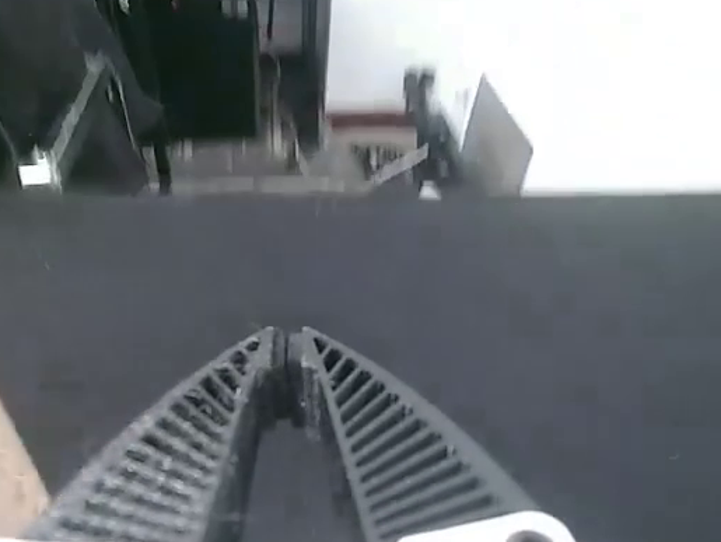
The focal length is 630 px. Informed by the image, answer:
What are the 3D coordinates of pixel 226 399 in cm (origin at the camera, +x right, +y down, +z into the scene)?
(-2.3, 2.2, 11.0)

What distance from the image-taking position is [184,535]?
0.270 ft

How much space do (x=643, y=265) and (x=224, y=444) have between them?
0.977 ft

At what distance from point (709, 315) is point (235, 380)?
0.281m

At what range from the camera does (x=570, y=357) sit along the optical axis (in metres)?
0.295

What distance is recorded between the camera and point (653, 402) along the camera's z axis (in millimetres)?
280

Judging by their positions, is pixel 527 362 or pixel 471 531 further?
pixel 527 362

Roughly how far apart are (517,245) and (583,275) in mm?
37

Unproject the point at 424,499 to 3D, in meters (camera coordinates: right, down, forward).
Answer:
(0.009, 0.032, 0.089)

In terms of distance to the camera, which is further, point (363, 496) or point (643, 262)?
point (643, 262)

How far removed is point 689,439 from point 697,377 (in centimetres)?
3.5

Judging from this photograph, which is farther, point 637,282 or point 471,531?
point 637,282

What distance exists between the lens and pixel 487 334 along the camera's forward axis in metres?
0.301

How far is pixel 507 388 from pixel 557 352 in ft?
0.121

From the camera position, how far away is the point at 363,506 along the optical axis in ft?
0.291

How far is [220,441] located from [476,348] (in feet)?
0.685

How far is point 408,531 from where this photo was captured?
3.39 inches

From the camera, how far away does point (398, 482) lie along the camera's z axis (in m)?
0.093

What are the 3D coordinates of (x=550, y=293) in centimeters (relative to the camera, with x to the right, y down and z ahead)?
(9.6, 1.1, 32.3)

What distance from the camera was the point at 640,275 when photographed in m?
0.336

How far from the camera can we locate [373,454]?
0.323 ft
